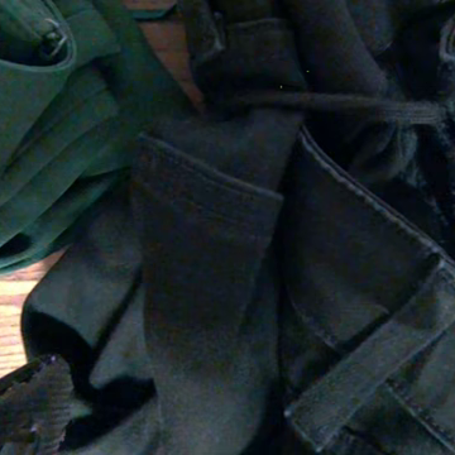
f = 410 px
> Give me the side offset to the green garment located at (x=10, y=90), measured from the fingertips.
left: 2.0 inches
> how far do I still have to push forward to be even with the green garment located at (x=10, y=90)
about 0.7 inches
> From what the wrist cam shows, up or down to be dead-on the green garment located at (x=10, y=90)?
up
